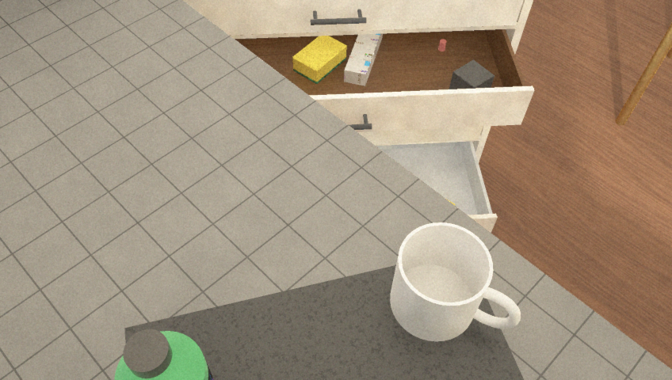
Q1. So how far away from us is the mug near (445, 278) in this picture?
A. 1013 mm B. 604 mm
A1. B. 604 mm

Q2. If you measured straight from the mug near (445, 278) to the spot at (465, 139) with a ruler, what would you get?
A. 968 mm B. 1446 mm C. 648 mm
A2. A. 968 mm

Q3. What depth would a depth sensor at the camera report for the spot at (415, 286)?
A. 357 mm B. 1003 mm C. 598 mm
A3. C. 598 mm

